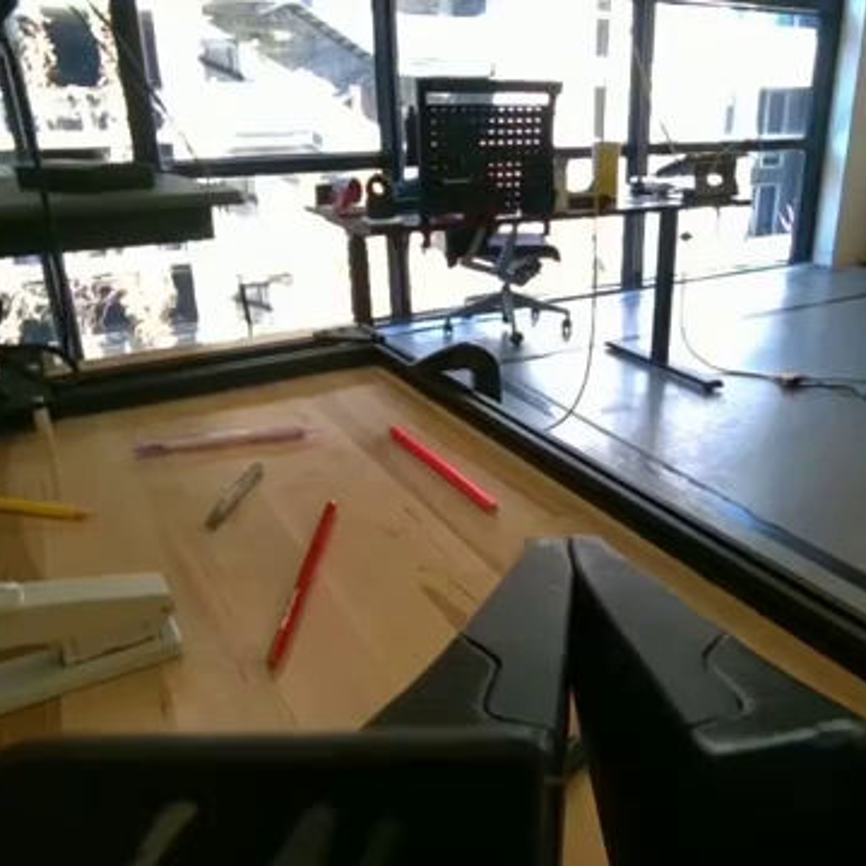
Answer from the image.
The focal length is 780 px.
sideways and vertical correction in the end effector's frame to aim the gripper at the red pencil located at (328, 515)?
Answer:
left: 12.2cm / down: 17.1cm
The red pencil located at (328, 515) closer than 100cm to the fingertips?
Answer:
yes
